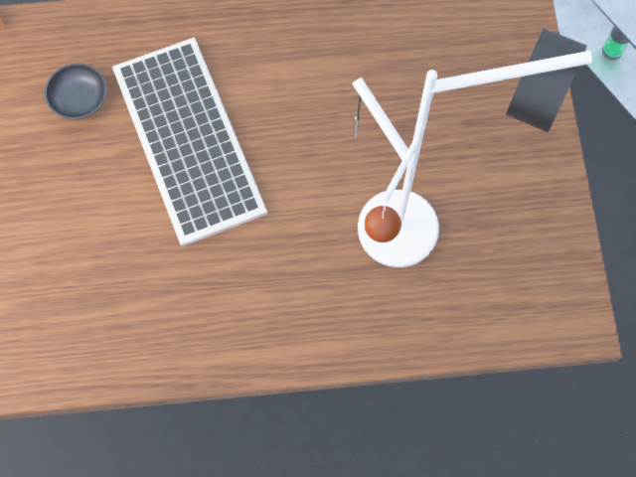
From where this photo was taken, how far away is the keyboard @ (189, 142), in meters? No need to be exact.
The camera is 1.5 m from the keyboard @ (189, 142).
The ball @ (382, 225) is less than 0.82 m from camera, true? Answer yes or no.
No.
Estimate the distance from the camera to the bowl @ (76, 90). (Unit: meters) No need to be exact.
Somewhere near 1.5 m.
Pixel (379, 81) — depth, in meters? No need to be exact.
It's roughly 1.6 m from the lens.
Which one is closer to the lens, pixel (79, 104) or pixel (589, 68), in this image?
That's pixel (79, 104).
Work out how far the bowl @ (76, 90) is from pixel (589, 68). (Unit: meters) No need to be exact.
1.4 m or so.
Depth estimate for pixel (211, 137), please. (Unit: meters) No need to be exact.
Maybe 1.5 m.
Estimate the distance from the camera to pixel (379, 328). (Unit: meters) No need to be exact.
About 1.4 m from the camera.
